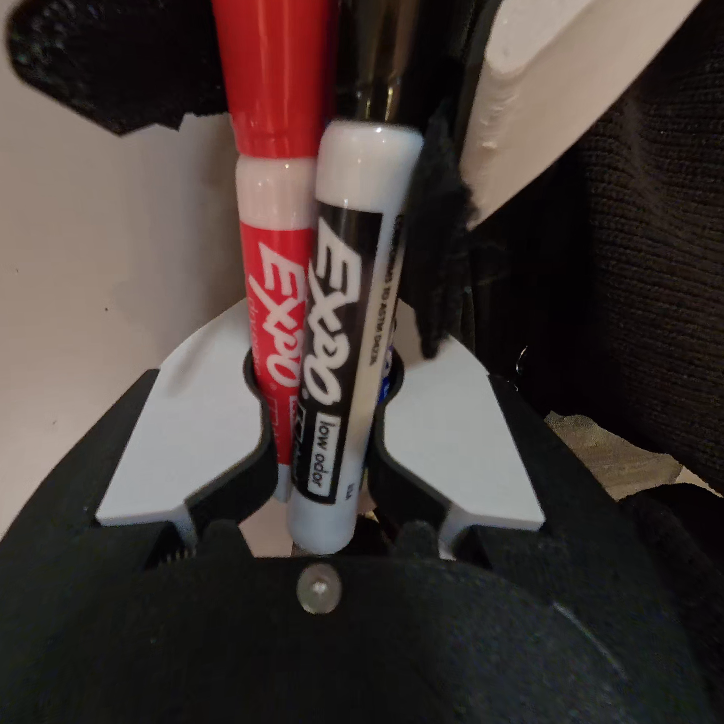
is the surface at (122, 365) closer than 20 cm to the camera yes
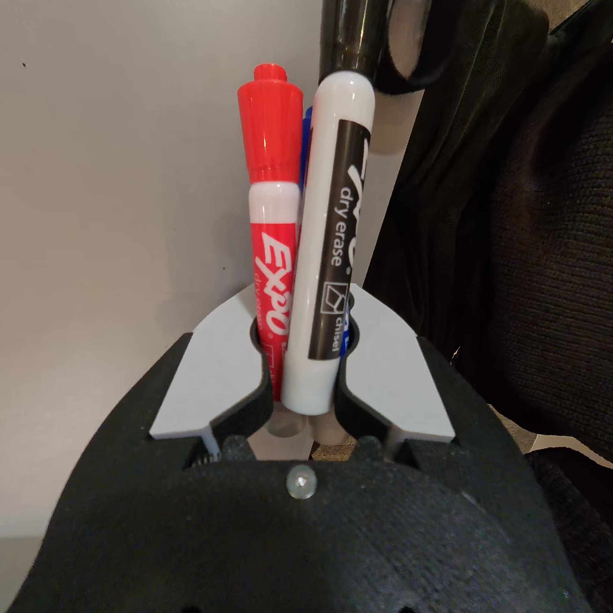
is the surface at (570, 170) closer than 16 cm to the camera no
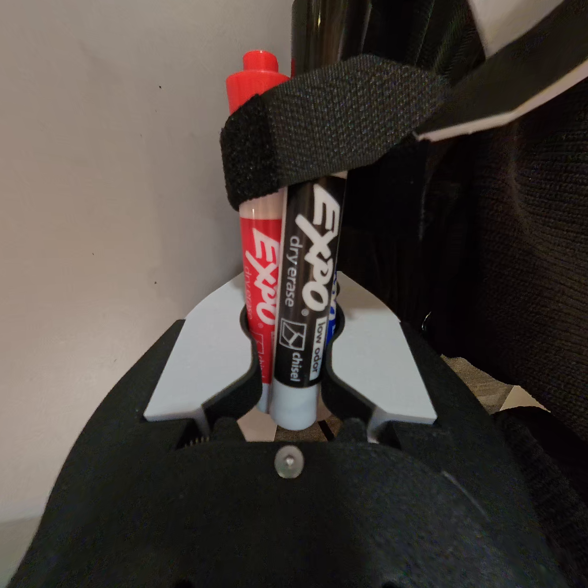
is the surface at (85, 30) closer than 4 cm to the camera no
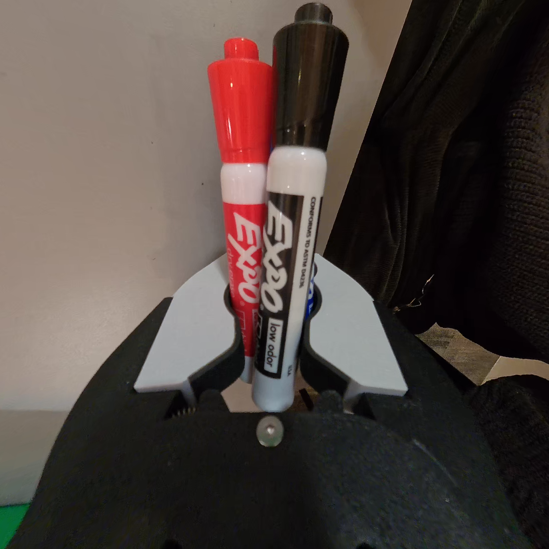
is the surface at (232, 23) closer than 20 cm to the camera yes
